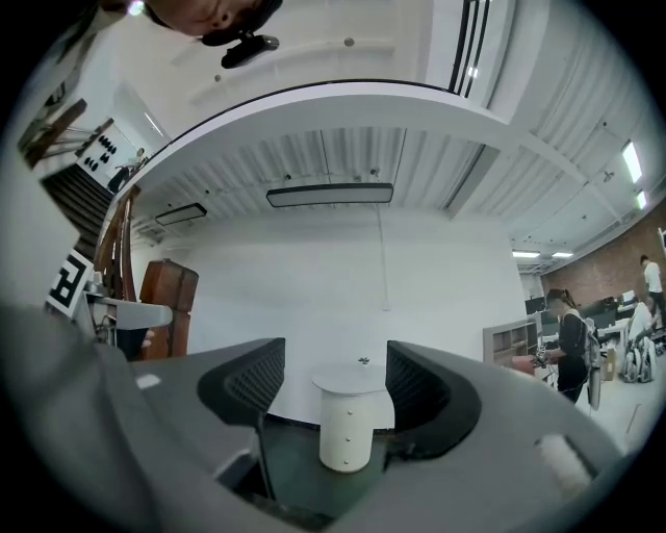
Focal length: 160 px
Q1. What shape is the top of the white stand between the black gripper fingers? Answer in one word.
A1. Round

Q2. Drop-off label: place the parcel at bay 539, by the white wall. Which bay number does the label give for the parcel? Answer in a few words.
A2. Bay 539

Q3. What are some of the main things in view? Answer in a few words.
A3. Gripper jaws, white drum-shaped stand, people, shelves, ceiling lights

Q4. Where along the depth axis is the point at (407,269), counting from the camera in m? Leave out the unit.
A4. 1.56

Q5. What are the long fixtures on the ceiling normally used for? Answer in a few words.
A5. Lighting the room

